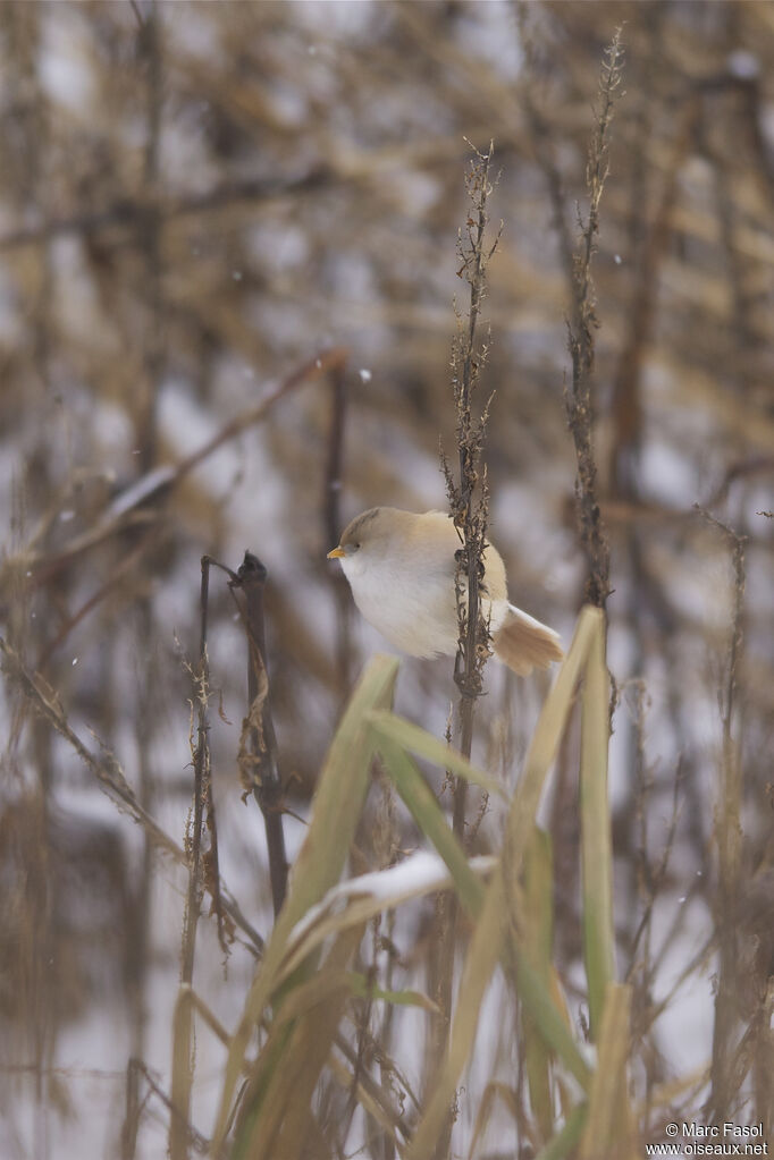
In this photo, does the small pale bird lie less than 90 cm from the point the shot was taken from? Write 1 for yes and 0 for no. Answer: 1
Work out how far the thin twig seen at (583, 340) is from the small pale bird seen at (426, 591). Give it in cm. Answer: approx. 14.1 cm
Could you estimate how far the thin twig seen at (583, 340) is from the camera in cm? Answer: approx. 59.3 cm
